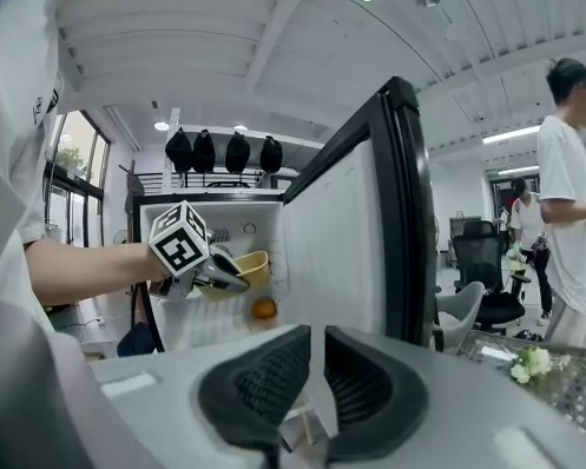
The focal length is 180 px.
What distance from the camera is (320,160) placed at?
0.243 meters

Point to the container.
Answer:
(250, 266)

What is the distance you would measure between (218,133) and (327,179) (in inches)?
45.53

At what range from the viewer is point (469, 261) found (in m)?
1.165

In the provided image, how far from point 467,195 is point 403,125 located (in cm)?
520.8

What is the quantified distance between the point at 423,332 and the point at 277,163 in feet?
4.220

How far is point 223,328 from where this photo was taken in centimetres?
61.4

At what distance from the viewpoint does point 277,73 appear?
164.2cm

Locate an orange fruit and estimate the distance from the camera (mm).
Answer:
(262, 310), 651 mm

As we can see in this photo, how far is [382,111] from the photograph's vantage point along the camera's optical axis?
11.4cm

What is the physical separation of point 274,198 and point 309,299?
0.995 feet

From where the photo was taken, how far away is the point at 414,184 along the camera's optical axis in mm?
106

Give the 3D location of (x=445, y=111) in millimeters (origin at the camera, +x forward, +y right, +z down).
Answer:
(1847, 2286, -1969)

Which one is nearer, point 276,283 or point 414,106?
point 414,106

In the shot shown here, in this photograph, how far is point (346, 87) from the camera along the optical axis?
6.000 ft

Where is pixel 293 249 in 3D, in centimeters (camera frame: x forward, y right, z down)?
(44.3, 0.0, 3.7)

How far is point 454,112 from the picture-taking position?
180.8 cm

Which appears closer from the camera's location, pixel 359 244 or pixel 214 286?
pixel 359 244

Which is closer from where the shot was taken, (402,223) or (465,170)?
(402,223)
